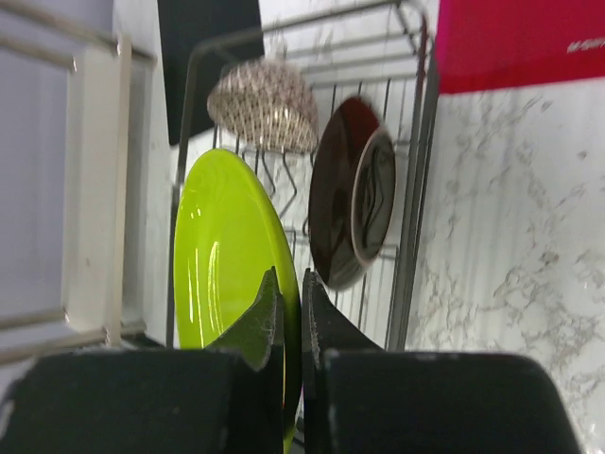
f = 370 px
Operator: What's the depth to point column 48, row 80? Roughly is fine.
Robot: Point column 48, row 80 sits about 0.67 metres away.
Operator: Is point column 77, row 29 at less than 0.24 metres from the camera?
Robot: No.
